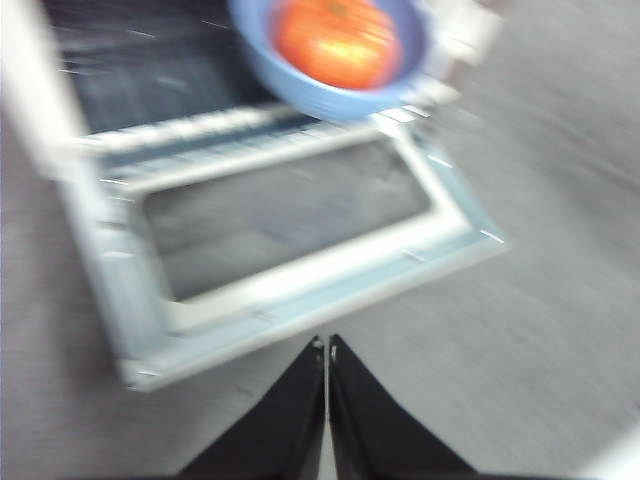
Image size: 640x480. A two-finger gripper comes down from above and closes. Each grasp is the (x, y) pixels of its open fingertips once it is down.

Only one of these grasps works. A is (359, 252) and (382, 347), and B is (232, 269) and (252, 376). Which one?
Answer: B

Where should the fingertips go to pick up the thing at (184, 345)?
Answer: [[272, 263], [303, 344]]

